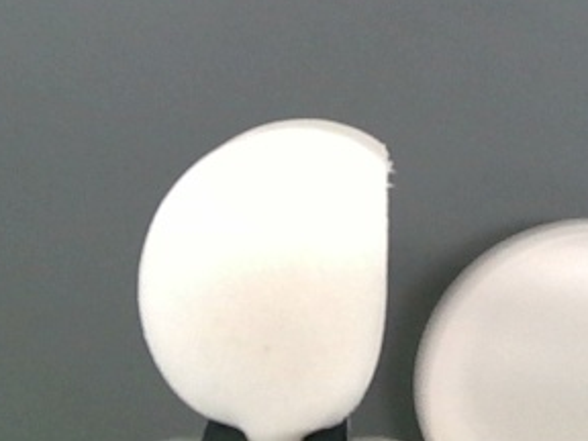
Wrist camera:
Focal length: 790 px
How far away does the point at x=109, y=125 sit from the point where this was shot? Answer: The camera is separated from the point at x=109, y=125 by 46.0 centimetres.
What depth would a depth sensor at the camera report for the point at x=252, y=113? Answer: The camera sees the point at x=252, y=113 at a depth of 45.9 centimetres.
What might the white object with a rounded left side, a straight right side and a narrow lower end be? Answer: It appears to be the head of a spatula or a similar utensil.
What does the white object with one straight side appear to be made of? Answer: It appears to be made of a smooth, soft material such as silicone or plastic.
which is nearer, the point at x=578, y=368 or the point at x=268, y=288 Answer: In the comparison between the point at x=578, y=368 and the point at x=268, y=288, the closer to the camera is the point at x=268, y=288.
How far is the point at x=268, y=288 located from the point at x=578, y=368? Answer: In the real scene, the point at x=268, y=288 and the point at x=578, y=368 are separated by 40.5 centimetres, point to point.
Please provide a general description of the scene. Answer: A pale, rounded object with one straight side extends into the view from the bottom edge, where dark parts are visible beside it. Another pale object with a curved rim is partly visible at the right. Both appear against a plain grey surface.
